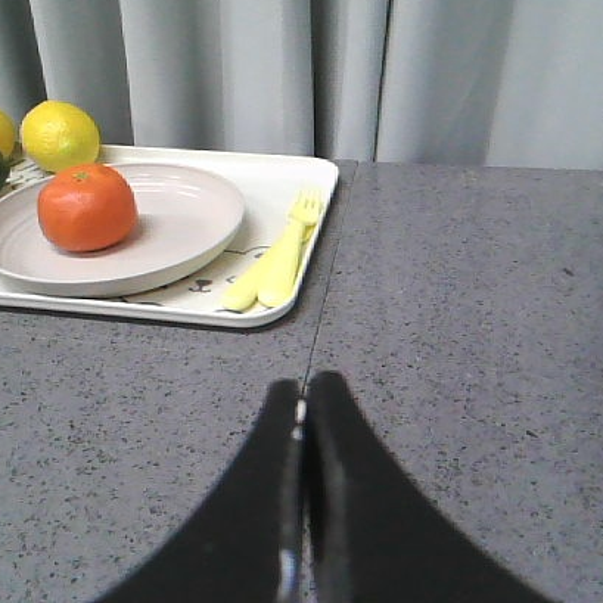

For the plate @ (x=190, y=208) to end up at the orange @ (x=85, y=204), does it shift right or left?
Left.
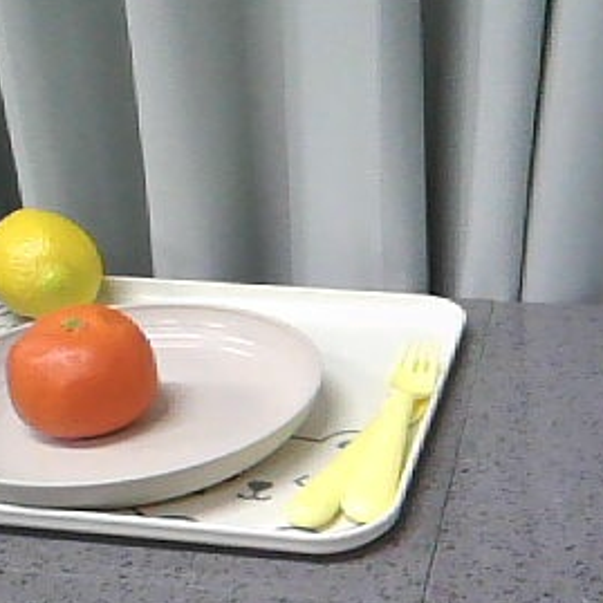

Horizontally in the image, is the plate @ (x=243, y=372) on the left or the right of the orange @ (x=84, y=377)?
Right.
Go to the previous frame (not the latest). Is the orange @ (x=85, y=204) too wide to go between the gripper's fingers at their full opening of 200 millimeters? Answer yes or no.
No.
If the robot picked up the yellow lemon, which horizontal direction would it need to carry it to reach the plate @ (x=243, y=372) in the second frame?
Right.
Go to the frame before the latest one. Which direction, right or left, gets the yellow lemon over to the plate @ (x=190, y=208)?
Right.
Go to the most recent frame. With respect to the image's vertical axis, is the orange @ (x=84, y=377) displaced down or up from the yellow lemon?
Down.
